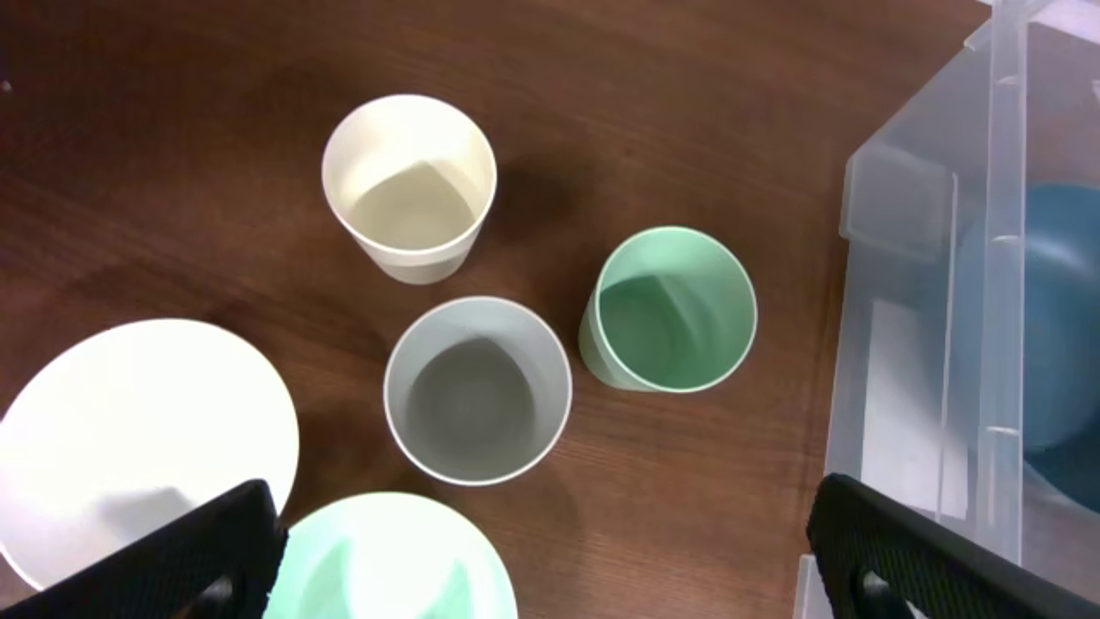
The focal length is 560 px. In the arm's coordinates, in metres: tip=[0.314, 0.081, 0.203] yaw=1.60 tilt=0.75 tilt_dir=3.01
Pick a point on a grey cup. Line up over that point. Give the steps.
Grey cup: at (478, 389)
Where the gripper would land: (498, 487)
Gap right in the image ≈ -0.008 m
Gap up in the image ≈ 0.049 m
Image right, in the arm's axes = (cos(yaw), sin(yaw)) = (cos(1.60), sin(1.60)) = (-0.029, 1.000)
Image up, in the arm's axes = (-sin(yaw), cos(yaw)) = (-1.000, -0.029)
Move = gap right * image right + gap up * image up = -0.008 * (-0.029, 1.000) + 0.049 * (-1.000, -0.029) = (-0.049, -0.009) m
Target = tip + move = (0.314, 0.081) + (-0.049, -0.009) = (0.265, 0.072) m
Distance to move = sqrt((-0.049)^2 + (-0.009)^2) = 0.050 m
Lined up already (within 0.02 m)? 0.050 >= 0.02, so no
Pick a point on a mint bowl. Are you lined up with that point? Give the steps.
Mint bowl: at (391, 559)
Where the gripper would land: (498, 487)
Gap right in the image ≈ -0.047 m
Gap up in the image ≈ -0.038 m
Image right, in the arm's axes = (cos(yaw), sin(yaw)) = (cos(1.60), sin(1.60)) = (-0.029, 1.000)
Image up, in the arm's axes = (-sin(yaw), cos(yaw)) = (-1.000, -0.029)
Move = gap right * image right + gap up * image up = -0.047 * (-0.029, 1.000) + (-0.038) * (-1.000, -0.029) = (0.039, -0.046) m
Target = tip + move = (0.314, 0.081) + (0.039, -0.046) = (0.353, 0.035) m
Distance to move = sqrt(0.039^2 + (-0.046)^2) = 0.060 m
Lined up (within 0.02 m)? 0.060 >= 0.02, so no
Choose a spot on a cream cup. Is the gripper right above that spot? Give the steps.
Cream cup: at (409, 186)
Where the gripper would land: (498, 487)
Gap right in the image ≈ -0.052 m
Gap up in the image ≈ 0.161 m
Image right, in the arm's axes = (cos(yaw), sin(yaw)) = (cos(1.60), sin(1.60)) = (-0.029, 1.000)
Image up, in the arm's axes = (-sin(yaw), cos(yaw)) = (-1.000, -0.029)
Move = gap right * image right + gap up * image up = -0.052 * (-0.029, 1.000) + 0.161 * (-1.000, -0.029) = (-0.159, -0.057) m
Target = tip + move = (0.314, 0.081) + (-0.159, -0.057) = (0.155, 0.024) m
Distance to move = sqrt((-0.159)^2 + (-0.057)^2) = 0.169 m
Lined up (within 0.02 m)? 0.169 >= 0.02, so no
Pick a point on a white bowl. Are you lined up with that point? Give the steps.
White bowl: at (138, 454)
Where the gripper would land: (498, 487)
Gap right in the image ≈ -0.173 m
Gap up in the image ≈ 0.011 m
Image right, in the arm's axes = (cos(yaw), sin(yaw)) = (cos(1.60), sin(1.60)) = (-0.029, 1.000)
Image up, in the arm's axes = (-sin(yaw), cos(yaw)) = (-1.000, -0.029)
Move = gap right * image right + gap up * image up = -0.173 * (-0.029, 1.000) + 0.011 * (-1.000, -0.029) = (-0.006, -0.173) m
Target = tip + move = (0.314, 0.081) + (-0.006, -0.173) = (0.308, -0.092) m
Distance to move = sqrt((-0.006)^2 + (-0.173)^2) = 0.173 m
Lined up (within 0.02 m)? 0.173 >= 0.02, so no
